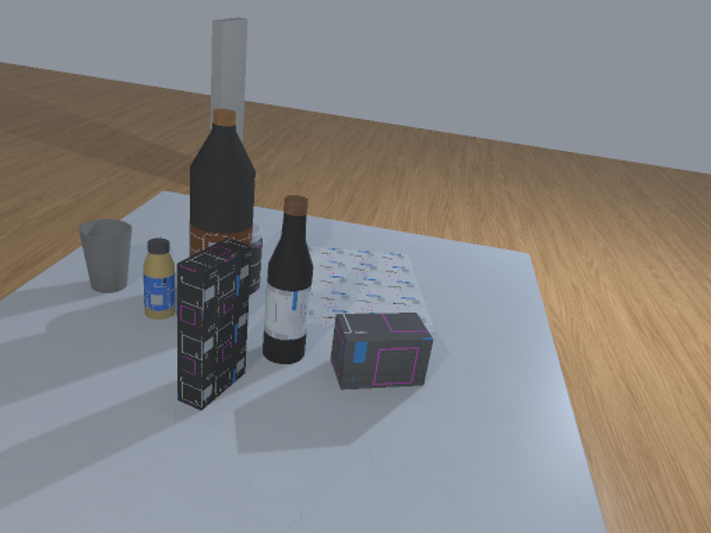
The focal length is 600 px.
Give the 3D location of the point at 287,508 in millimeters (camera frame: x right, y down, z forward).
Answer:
(-69, 246, 608)

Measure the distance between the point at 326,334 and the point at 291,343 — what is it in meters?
0.105

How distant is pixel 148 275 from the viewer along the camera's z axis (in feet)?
2.834

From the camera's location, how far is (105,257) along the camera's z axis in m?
0.910

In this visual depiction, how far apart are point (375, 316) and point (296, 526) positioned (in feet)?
1.034

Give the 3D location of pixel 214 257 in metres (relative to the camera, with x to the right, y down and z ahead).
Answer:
(-0.159, -0.010, 0.678)

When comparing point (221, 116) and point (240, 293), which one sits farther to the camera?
point (221, 116)

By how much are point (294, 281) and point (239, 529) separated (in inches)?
12.15

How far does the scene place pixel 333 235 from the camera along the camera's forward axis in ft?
4.161

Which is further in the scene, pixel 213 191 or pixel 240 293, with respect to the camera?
pixel 213 191

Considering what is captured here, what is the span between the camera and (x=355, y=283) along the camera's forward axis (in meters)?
1.077

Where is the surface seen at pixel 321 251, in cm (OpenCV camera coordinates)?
(-6.6, -2.9, 118.4)

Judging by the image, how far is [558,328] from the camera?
227.5 cm

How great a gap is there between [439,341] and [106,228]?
0.555 meters

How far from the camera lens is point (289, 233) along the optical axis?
0.762 m

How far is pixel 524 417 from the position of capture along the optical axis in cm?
78.8

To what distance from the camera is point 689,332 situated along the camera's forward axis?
237.6 centimetres

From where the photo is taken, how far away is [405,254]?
48.11 inches

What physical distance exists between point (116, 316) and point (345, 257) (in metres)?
0.448

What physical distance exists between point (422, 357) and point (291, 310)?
186 mm
